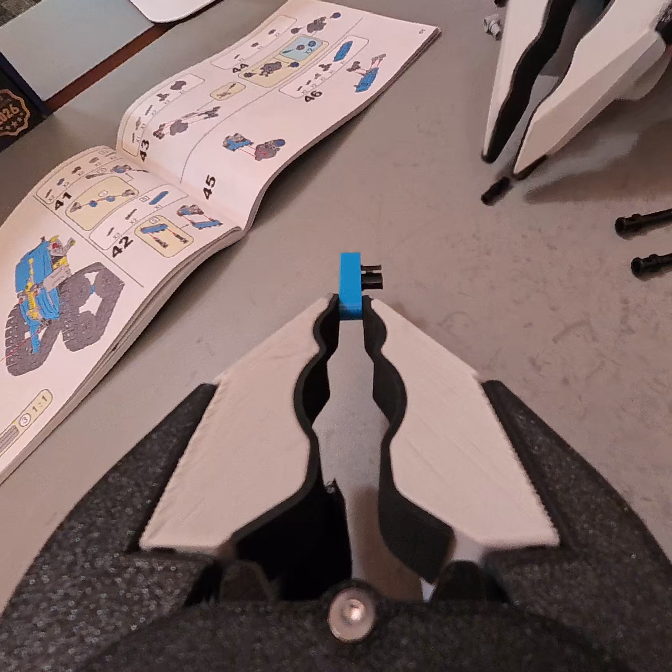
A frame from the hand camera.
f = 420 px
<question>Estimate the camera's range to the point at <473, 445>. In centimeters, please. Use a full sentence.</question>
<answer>The distance between the lens and the point at <473, 445> is 8 centimetres.</answer>
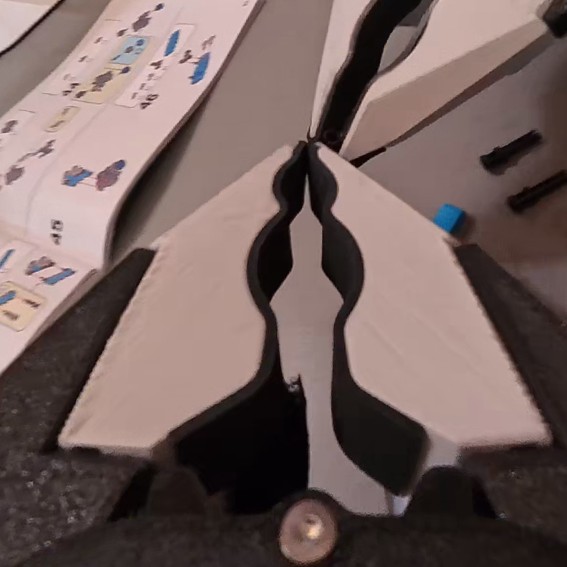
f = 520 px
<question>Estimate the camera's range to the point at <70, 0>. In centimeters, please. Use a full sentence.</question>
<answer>The distance between the lens and the point at <70, 0> is 37 centimetres.</answer>
